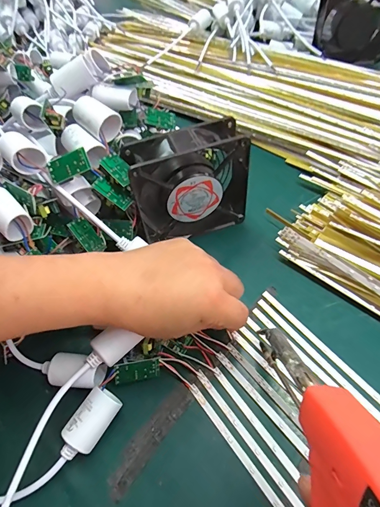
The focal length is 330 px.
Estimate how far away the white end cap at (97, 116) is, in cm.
31.8
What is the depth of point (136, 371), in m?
0.284
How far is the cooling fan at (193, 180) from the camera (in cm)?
35.2
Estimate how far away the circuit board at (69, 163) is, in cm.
29.1
